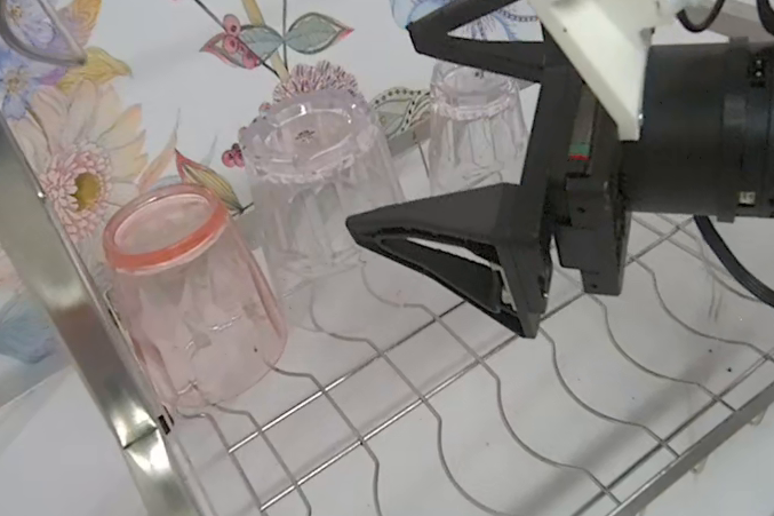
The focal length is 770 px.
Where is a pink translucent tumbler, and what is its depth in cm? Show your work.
Position in the image: (193, 298)
Opposite edges: (141, 196), (239, 392)
Apparent span = sqrt((239 - 141)^2 + (392 - 196)^2) = 219 px
True span: about 9.7 cm
Depth = focal length * true span / apparent span = 770 * 9.7 / 219 = 34.1 cm
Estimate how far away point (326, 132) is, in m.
0.37
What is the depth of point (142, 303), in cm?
34.1
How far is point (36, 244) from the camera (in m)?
0.18
